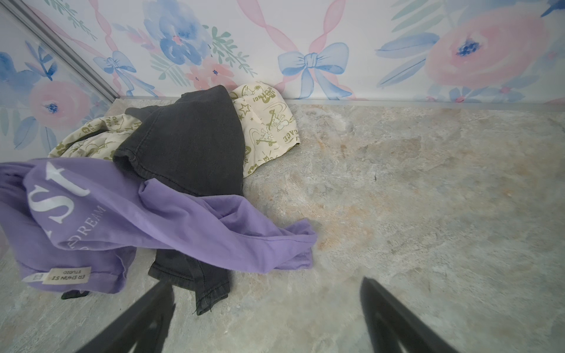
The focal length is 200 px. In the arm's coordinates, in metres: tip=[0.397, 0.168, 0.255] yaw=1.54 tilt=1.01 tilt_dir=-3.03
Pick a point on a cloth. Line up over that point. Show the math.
Cloth: at (183, 220)
Going straight down, the gripper lands at: (302, 294)
Gap right in the picture ≈ -0.131 m
Gap up in the picture ≈ 0.077 m
Picture right, in the arm's axes = (cos(yaw), sin(yaw)) = (cos(1.54), sin(1.54)) = (0.031, 1.000)
Picture up, in the arm's axes = (-sin(yaw), cos(yaw)) = (-1.000, 0.031)
Move = gap right · picture right + gap up · picture up = -0.131 · (0.031, 1.000) + 0.077 · (-1.000, 0.031) = (-0.081, -0.129) m
Target = tip + move = (0.397, 0.168) + (-0.081, -0.129) = (0.316, 0.039) m
Distance to move = √((-0.081)² + (-0.129)²) = 0.152 m
Lined up before moving (within 0.02 m)? 0.152 ≥ 0.02, so no
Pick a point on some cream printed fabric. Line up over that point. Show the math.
Cream printed fabric: at (268, 122)
Going straight down, the gripper lands at: (302, 294)
Gap right in the picture ≈ -0.043 m
Gap up in the picture ≈ 0.310 m
Picture right, in the arm's axes = (cos(yaw), sin(yaw)) = (cos(1.54), sin(1.54)) = (0.031, 1.000)
Picture up, in the arm's axes = (-sin(yaw), cos(yaw)) = (-1.000, 0.031)
Move = gap right · picture right + gap up · picture up = -0.043 · (0.031, 1.000) + 0.310 · (-1.000, 0.031) = (-0.311, -0.033) m
Target = tip + move = (0.397, 0.168) + (-0.311, -0.033) = (0.086, 0.135) m
Distance to move = √((-0.311)² + (-0.033)²) = 0.313 m
Lined up before moving (within 0.02 m)? 0.313 ≥ 0.02, so no
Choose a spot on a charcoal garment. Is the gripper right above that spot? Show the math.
Charcoal garment: at (189, 137)
Going straight down, the gripper lands at: (302, 294)
Gap right in the picture ≈ -0.168 m
Gap up in the picture ≈ 0.227 m
Picture right, in the arm's axes = (cos(yaw), sin(yaw)) = (cos(1.54), sin(1.54)) = (0.031, 1.000)
Picture up, in the arm's axes = (-sin(yaw), cos(yaw)) = (-1.000, 0.031)
Move = gap right · picture right + gap up · picture up = -0.168 · (0.031, 1.000) + 0.227 · (-1.000, 0.031) = (-0.232, -0.161) m
Target = tip + move = (0.397, 0.168) + (-0.232, -0.161) = (0.165, 0.007) m
Distance to move = √((-0.232)² + (-0.161)²) = 0.282 m
Lined up (within 0.02 m)? 0.282 ≥ 0.02, so no
